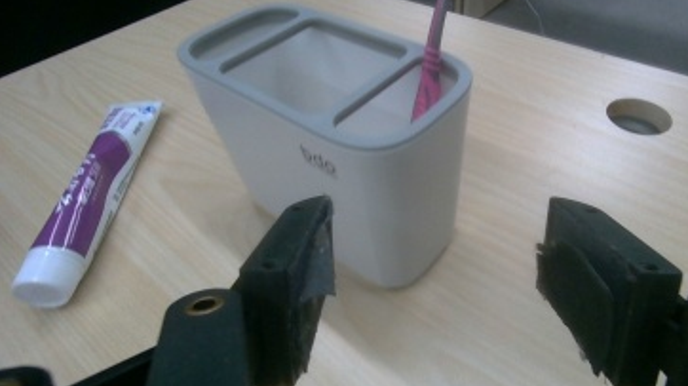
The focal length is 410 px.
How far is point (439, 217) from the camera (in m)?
0.22
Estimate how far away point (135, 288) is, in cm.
25.0
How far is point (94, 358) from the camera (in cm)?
22.2
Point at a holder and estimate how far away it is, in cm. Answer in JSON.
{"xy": [325, 149], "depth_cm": 16.8}
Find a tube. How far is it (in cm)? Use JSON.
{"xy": [80, 202], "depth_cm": 25.8}
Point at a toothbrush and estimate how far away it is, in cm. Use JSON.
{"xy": [434, 56], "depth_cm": 19.2}
